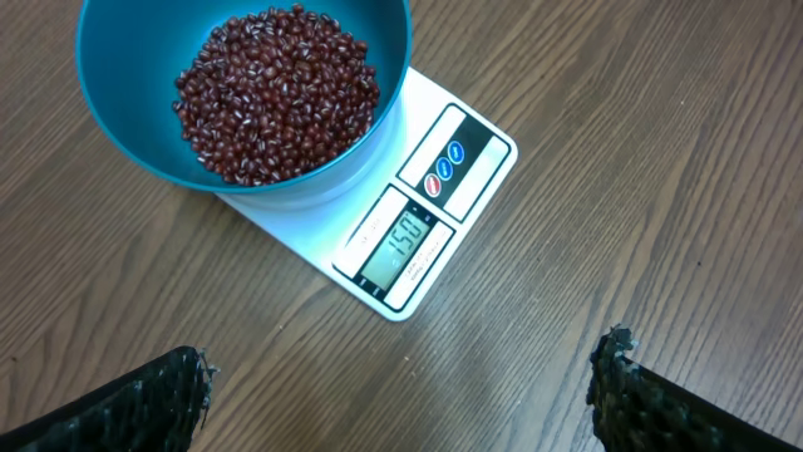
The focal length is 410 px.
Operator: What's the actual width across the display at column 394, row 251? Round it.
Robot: Best guess: 2 cm.
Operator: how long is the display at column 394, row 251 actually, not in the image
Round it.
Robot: 5 cm, roughly.
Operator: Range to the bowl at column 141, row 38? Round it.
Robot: 23 cm, roughly.
